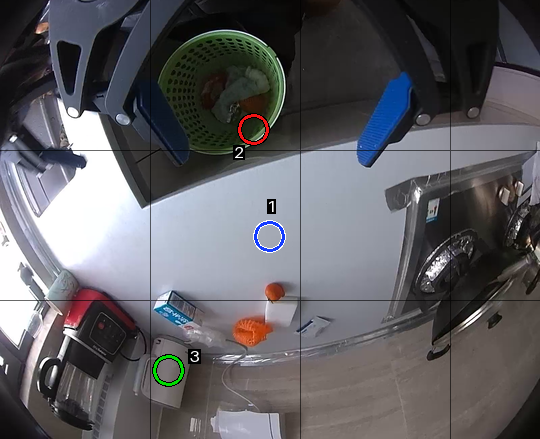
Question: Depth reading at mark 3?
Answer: approximately 0.45m

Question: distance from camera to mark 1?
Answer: approximately 0.32m

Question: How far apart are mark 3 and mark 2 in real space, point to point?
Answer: approximately 0.74m

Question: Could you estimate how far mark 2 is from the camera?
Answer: approximately 0.46m

